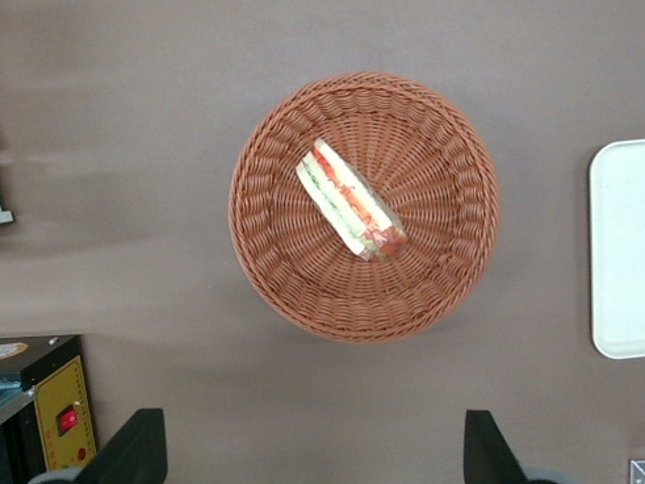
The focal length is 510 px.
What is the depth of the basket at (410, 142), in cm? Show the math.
Actual span ≈ 29.1 cm
Edge pixels: (268, 303), (459, 112)
Span in pixels = √((459 - 268)² + (303 - 112)²) = 270 px
Distance = focal length · actual span / span in pixels = 510 · 29.1 / 270 = 55.0 cm
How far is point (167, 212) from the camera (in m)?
0.608
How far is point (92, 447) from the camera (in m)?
0.642
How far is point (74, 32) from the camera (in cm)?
57.2
